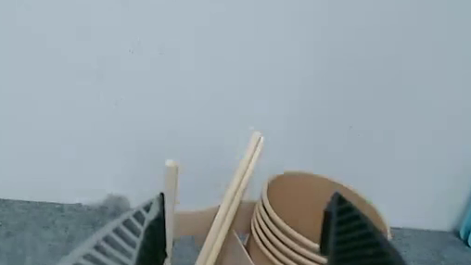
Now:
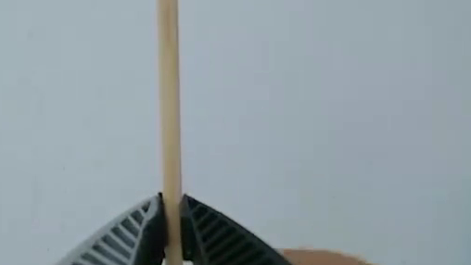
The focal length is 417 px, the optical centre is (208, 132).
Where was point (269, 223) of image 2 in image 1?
[280, 141]
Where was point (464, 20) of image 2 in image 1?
out of view
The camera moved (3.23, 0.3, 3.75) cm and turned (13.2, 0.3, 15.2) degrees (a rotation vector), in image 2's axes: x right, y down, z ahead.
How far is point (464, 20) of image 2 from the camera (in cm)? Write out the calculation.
Match in image 1: out of view, so can't triangulate
Estimated depth ≈ 39.4 cm
